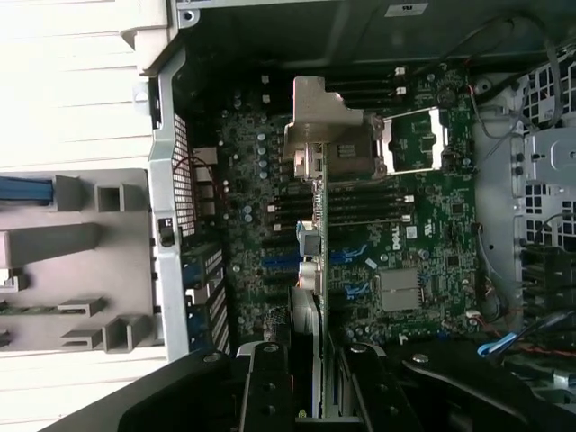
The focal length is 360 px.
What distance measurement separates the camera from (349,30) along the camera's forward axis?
1.010 ft

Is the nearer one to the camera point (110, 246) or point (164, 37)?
point (164, 37)

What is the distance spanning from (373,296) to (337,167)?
0.490 feet

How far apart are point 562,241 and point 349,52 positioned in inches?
11.33

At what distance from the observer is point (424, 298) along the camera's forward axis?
39.8 cm

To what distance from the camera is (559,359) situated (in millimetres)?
349

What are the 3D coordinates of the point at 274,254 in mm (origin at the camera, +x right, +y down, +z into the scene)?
(-13, 37, 394)

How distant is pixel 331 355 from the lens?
12.3 centimetres

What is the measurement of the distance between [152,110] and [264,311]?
9.56 inches

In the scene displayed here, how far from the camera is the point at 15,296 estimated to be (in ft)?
1.32

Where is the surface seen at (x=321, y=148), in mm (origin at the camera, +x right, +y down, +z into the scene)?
(14, -29, 142)

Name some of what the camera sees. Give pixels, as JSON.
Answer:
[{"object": "gpu", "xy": [313, 260]}]

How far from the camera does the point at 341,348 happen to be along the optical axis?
11.1cm

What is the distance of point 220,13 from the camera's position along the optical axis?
0.815 ft

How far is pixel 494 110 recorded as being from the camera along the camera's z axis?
408 mm

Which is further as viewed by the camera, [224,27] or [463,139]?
[463,139]

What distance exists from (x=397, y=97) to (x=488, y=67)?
0.412 feet

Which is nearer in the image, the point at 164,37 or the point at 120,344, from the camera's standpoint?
the point at 164,37
